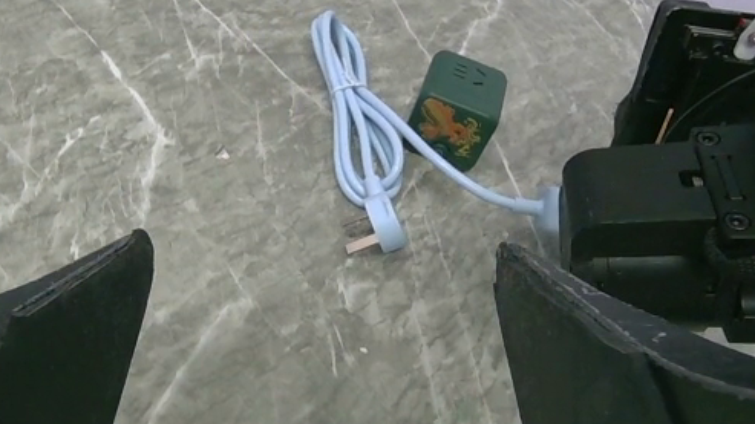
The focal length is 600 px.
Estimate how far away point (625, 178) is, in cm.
20.3
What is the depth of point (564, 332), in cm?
10.2
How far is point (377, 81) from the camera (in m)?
0.483
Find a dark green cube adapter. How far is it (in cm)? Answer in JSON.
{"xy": [455, 115], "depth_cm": 40.4}
